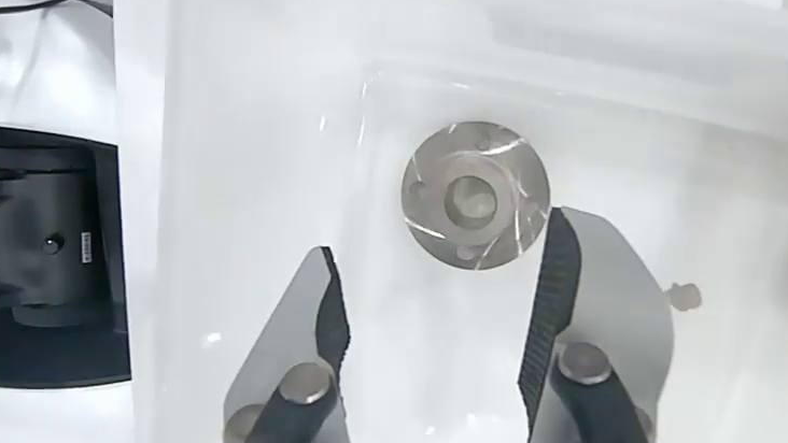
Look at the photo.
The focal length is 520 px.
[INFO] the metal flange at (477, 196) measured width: 5.7 cm
